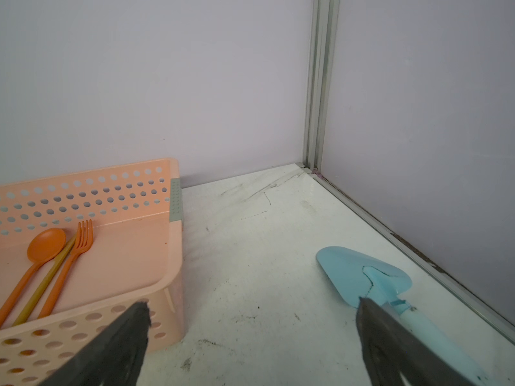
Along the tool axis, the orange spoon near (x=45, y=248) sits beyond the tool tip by 15.0 cm.
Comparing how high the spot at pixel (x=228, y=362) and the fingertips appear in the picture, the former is lower.
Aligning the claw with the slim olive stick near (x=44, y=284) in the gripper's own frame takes 22.1 cm left and 10.7 cm down.
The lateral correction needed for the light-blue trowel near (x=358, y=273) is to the right.
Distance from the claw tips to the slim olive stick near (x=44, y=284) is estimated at 26.8 cm.
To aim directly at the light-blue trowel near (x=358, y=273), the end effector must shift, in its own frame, down.
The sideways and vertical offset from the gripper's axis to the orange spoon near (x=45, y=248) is 25.2 cm left and 9.8 cm down.
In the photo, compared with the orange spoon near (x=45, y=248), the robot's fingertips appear lower.
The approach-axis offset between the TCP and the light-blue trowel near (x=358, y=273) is 8.8 cm.
